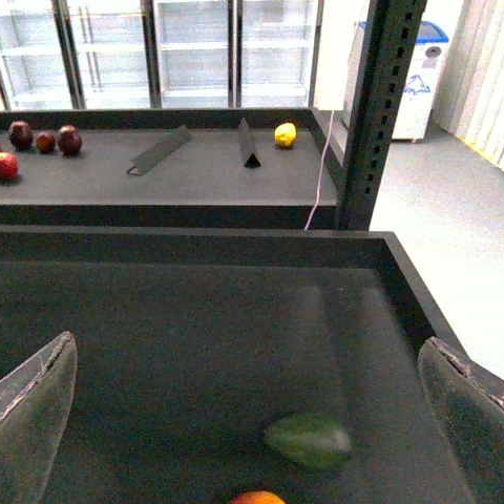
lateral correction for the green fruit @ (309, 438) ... Right: 0.097 m.
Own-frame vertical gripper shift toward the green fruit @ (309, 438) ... Down.
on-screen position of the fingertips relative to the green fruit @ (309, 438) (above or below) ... Above.
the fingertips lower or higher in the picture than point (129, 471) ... Higher.
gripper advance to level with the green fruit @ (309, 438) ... 0.221 m.
